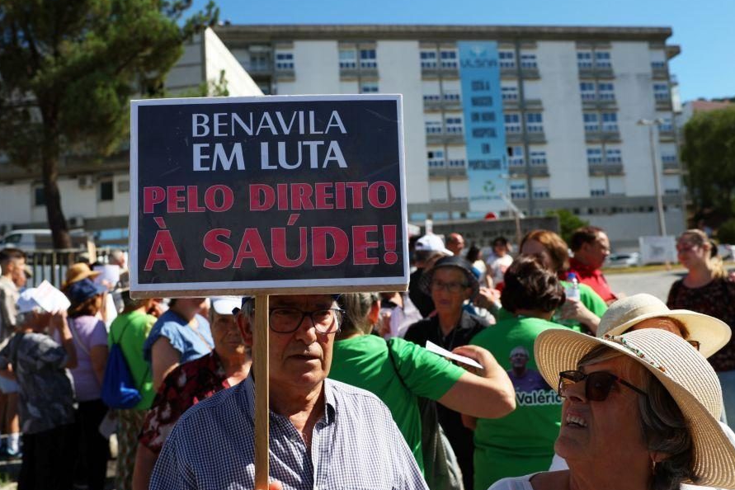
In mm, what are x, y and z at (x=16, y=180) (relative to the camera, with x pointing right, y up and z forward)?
(-18857, 3473, 36688)

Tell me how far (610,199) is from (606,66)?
11.4 metres

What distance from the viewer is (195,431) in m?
1.85

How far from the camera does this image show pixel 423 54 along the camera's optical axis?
55.0 meters

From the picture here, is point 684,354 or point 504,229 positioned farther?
point 504,229

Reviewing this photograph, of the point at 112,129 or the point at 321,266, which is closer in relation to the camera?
the point at 321,266

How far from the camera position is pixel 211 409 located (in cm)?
192

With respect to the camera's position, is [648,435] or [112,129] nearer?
[648,435]

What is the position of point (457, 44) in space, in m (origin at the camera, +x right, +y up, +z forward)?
(7.32, 16.28, 55.20)

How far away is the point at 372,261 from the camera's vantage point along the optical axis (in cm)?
186

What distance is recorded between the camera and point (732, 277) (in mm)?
4417

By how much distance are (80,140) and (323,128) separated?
60.2ft

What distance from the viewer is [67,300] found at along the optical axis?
468cm

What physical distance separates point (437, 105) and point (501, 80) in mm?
5771

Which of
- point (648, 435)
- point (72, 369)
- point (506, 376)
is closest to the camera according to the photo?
point (648, 435)

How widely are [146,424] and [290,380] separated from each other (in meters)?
0.97

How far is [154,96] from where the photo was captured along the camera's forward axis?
1814 centimetres

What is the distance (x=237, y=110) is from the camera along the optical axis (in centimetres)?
197

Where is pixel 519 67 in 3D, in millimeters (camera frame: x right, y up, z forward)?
(12505, 14643, 55754)

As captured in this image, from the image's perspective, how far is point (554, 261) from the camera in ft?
16.1

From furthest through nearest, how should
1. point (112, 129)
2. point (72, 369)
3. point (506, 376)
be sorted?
point (112, 129)
point (72, 369)
point (506, 376)

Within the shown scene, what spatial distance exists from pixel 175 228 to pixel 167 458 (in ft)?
2.04

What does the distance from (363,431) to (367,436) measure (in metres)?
0.02
